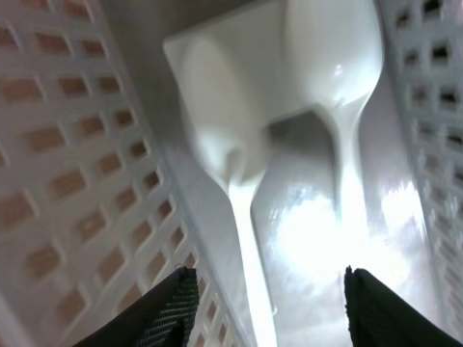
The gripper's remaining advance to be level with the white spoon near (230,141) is 59 mm.
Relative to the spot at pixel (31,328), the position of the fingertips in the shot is higher.
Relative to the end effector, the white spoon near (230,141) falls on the left.
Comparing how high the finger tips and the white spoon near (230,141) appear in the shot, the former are lower.
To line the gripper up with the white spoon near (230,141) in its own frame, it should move 16 mm to the left and 25 mm up.
